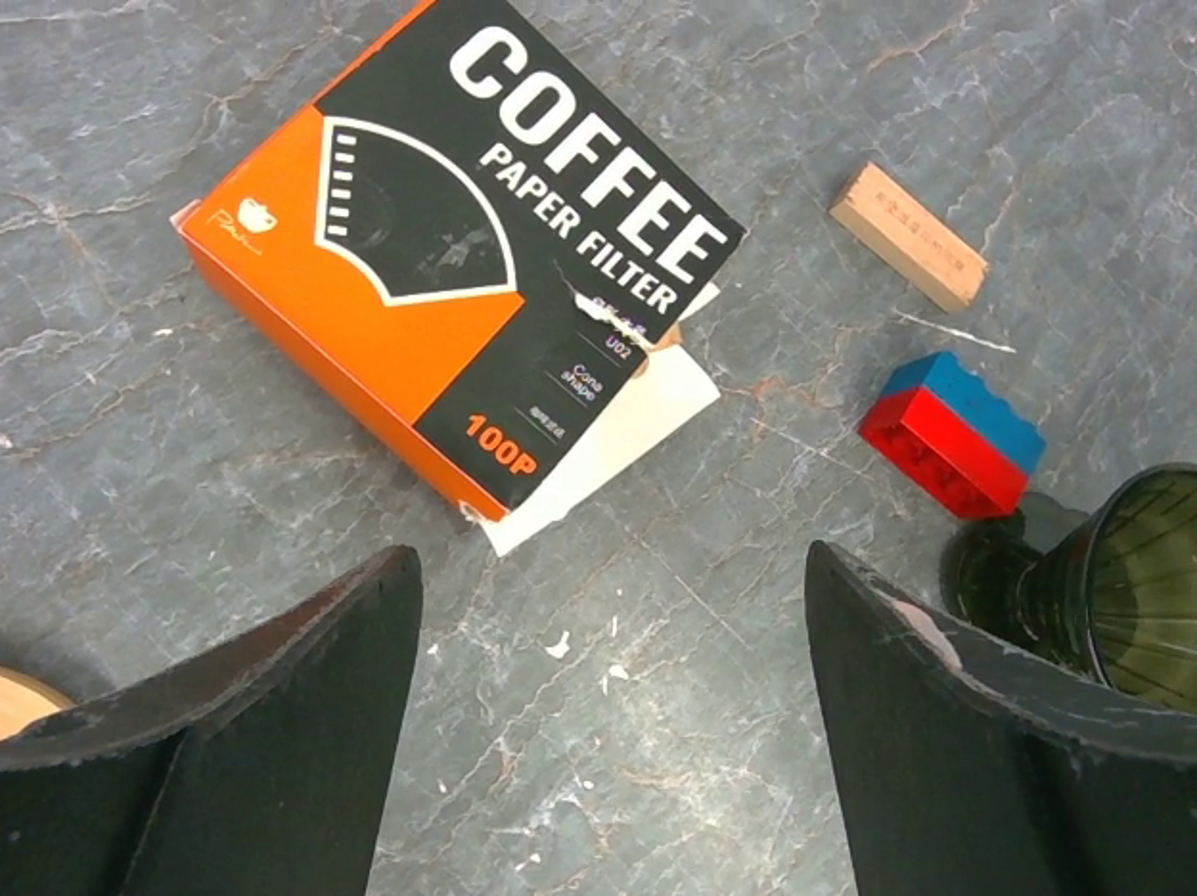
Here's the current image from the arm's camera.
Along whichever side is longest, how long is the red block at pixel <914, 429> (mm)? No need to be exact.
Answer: Best guess, 70 mm.
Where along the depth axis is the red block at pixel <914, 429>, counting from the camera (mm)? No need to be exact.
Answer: The depth is 331 mm.
